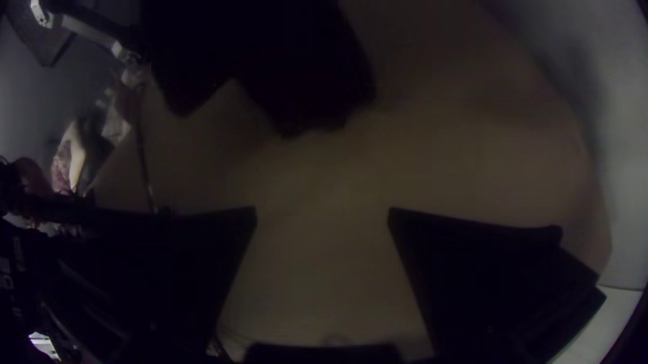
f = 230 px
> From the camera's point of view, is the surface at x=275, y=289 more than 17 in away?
No
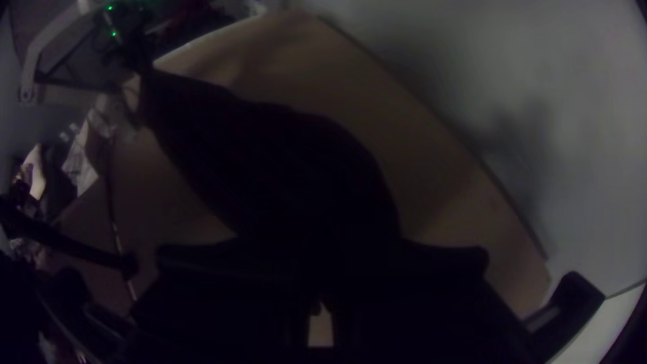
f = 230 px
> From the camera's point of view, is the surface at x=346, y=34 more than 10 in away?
Yes
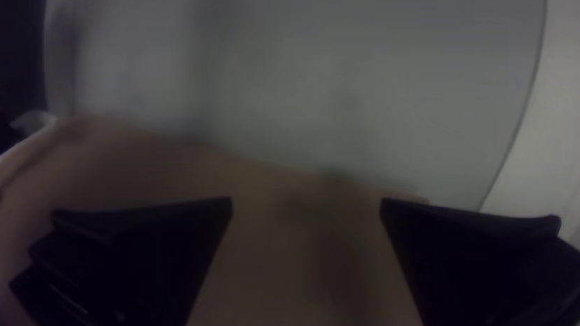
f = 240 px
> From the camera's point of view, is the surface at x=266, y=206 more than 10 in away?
Yes
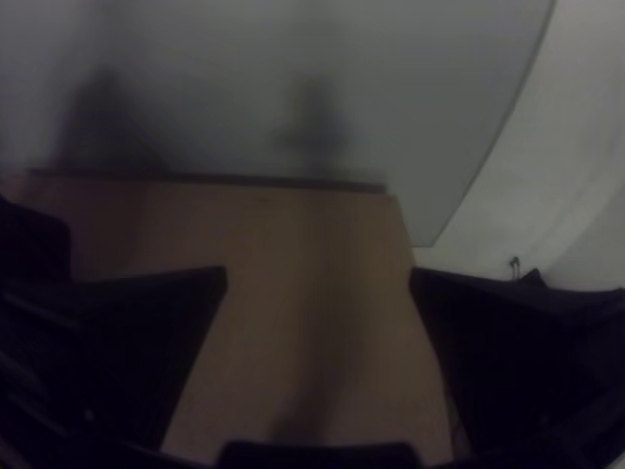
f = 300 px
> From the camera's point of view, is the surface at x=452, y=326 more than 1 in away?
Yes
